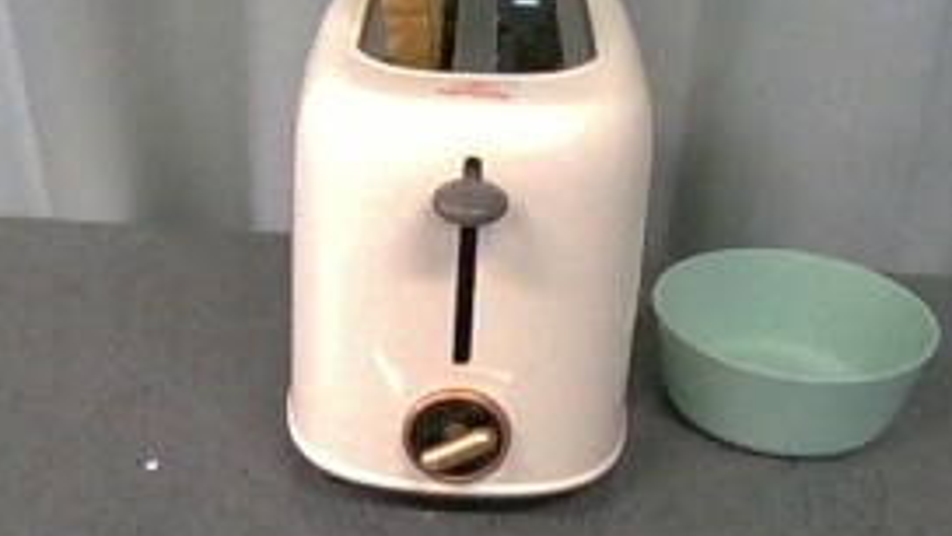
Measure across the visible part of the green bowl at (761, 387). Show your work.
Actual size ~ 11.4 cm
Edge pixels: (660, 321), (912, 384)
Size in the image = sqrt((912 - 660)**2 + (384 - 321)**2) = 260 px
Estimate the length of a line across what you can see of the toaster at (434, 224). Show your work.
Actual size ~ 12.1 cm
Edge pixels: (296, 220), (642, 231)
Size in the image = sqrt((642 - 296)**2 + (231 - 220)**2) = 346 px
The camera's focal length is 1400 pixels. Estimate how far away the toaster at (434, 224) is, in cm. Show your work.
Distance = focal length * actual size / size in the image = 1400 * 12.1 / 346 = 49.0 cm
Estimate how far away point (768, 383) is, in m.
0.55
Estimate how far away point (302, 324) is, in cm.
52.2
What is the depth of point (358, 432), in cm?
52.1
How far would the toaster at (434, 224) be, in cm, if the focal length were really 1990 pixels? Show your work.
Distance = focal length * actual size / size in the image = 1990 * 12.1 / 346 = 69.6 cm
